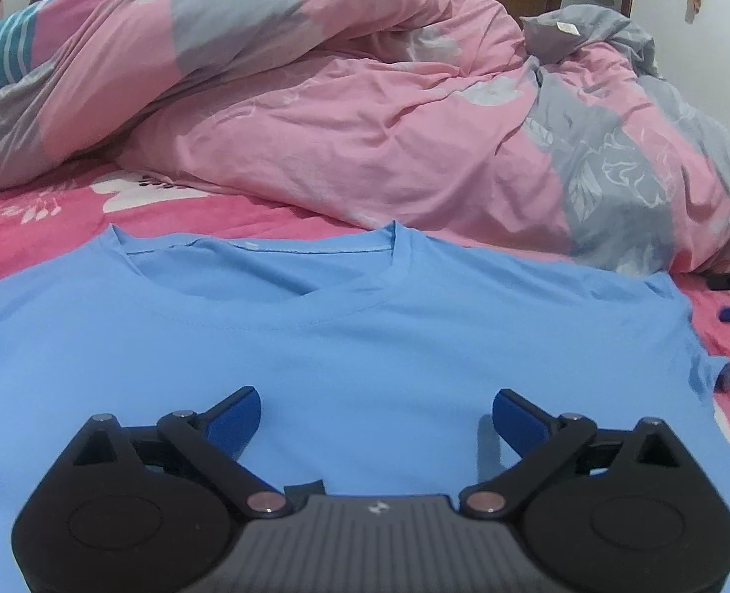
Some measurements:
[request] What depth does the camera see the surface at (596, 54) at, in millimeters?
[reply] 412 millimeters
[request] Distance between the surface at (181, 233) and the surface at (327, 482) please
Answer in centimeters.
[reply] 19.0 centimeters
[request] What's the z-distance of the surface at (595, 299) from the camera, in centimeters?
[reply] 24.6 centimeters
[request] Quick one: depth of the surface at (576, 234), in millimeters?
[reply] 286 millimeters
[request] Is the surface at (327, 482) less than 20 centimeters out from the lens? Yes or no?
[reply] yes
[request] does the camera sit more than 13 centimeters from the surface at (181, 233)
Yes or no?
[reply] yes
